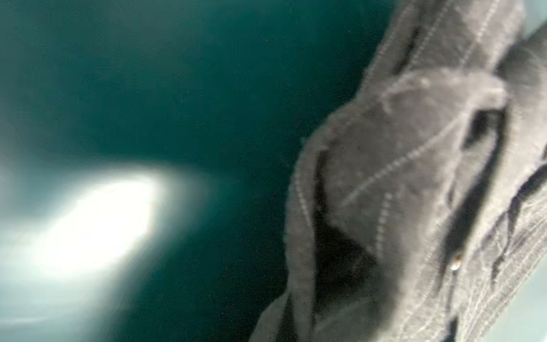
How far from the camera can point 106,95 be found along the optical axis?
85 millimetres

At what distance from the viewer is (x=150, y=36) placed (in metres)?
0.082

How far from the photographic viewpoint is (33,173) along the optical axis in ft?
0.286

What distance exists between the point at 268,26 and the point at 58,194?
6.9cm

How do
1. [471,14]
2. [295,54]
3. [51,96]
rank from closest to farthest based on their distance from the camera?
[471,14], [51,96], [295,54]

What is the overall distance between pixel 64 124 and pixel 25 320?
0.186ft

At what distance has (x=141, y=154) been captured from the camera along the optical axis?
0.096 meters

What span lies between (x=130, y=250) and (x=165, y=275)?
1.7 centimetres

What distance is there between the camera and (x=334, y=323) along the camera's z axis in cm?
6.9

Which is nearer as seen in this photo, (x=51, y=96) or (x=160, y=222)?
(x=51, y=96)

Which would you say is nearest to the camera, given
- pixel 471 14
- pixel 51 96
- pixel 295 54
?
pixel 471 14

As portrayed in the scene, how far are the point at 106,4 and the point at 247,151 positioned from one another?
0.054 meters

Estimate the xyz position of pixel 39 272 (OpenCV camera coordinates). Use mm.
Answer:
(-62, 25, 100)

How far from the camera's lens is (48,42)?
0.075 m

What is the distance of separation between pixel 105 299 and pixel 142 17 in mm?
82

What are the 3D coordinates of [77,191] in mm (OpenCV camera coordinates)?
(-50, 4, 94)

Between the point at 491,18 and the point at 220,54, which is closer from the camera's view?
the point at 491,18

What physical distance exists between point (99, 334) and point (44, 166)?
0.060m

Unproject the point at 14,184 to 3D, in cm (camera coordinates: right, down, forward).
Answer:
(-6.1, 0.2, 8.7)

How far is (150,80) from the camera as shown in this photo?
0.088m

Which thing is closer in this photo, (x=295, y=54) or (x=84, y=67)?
(x=84, y=67)

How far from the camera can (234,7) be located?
3.43 inches

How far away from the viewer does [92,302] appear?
11.3 centimetres
